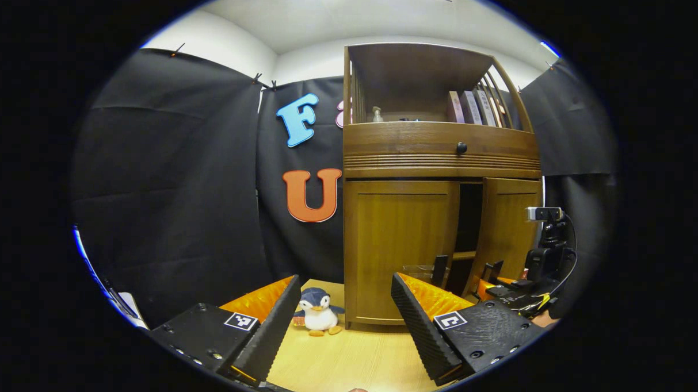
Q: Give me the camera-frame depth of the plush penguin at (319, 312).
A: Depth: 45.3 cm.
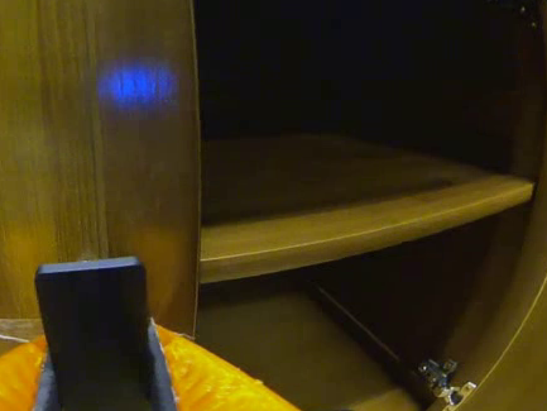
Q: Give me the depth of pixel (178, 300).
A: Depth: 14.3 cm.
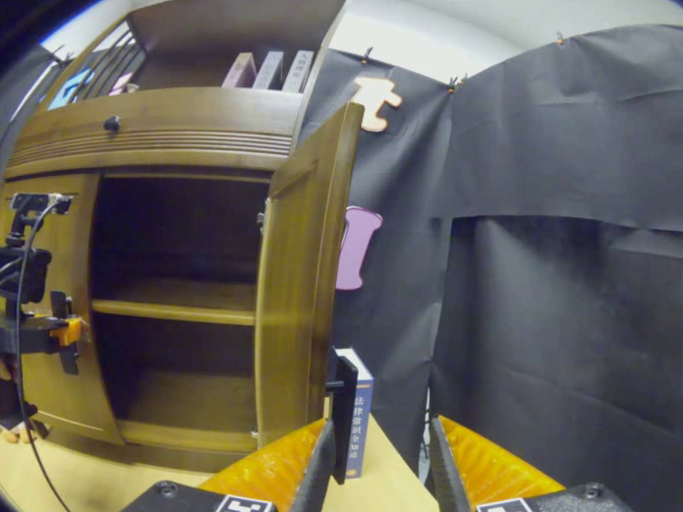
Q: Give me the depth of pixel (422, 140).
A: Depth: 114.4 cm.
